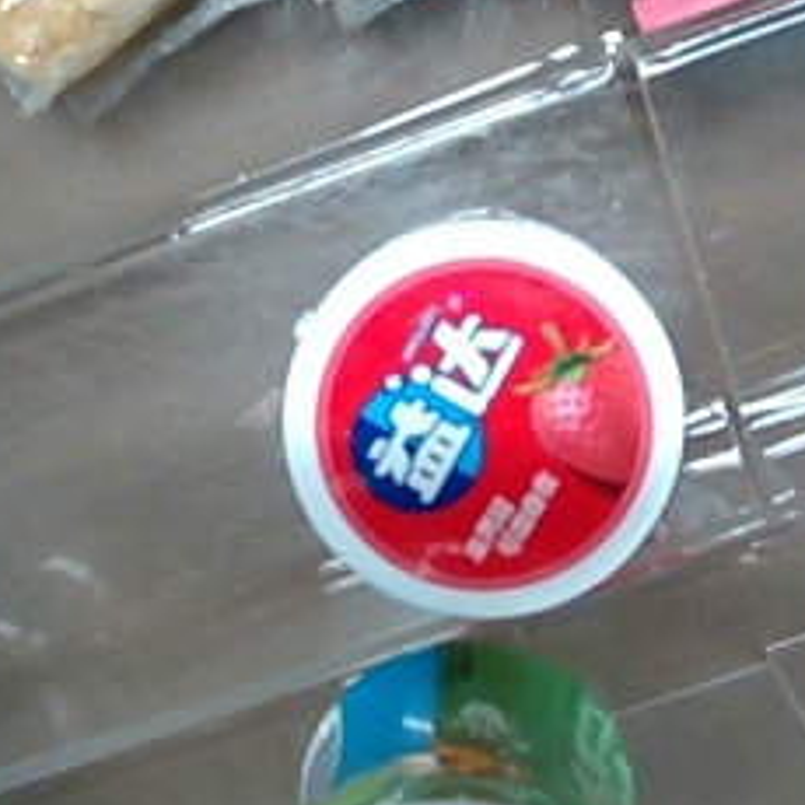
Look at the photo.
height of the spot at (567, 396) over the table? ~0.169 m.
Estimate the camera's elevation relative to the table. ~0.349 m.
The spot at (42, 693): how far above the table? ~0.000 m.
